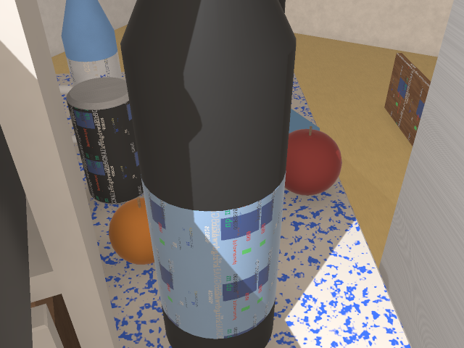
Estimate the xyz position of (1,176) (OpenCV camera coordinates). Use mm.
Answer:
(-85, 1, 162)

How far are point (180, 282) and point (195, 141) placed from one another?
4.23 inches

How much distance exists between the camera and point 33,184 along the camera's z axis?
147 millimetres

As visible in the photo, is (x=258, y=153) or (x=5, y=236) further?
(x=258, y=153)

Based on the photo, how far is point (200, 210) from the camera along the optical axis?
0.767 feet

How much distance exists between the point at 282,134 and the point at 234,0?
0.241ft

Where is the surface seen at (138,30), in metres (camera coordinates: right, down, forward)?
(-0.042, -0.065, 0.199)

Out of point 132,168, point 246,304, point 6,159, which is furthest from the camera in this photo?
point 132,168

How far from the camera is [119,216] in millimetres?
385

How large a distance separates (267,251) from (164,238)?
0.063 meters

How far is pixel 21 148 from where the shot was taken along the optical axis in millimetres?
138

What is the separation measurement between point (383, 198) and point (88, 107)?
5.376 feet

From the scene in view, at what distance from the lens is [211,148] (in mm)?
211

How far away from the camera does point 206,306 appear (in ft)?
0.923

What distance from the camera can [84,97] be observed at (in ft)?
1.365

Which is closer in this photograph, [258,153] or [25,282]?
[25,282]

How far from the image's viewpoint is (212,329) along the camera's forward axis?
0.295 m
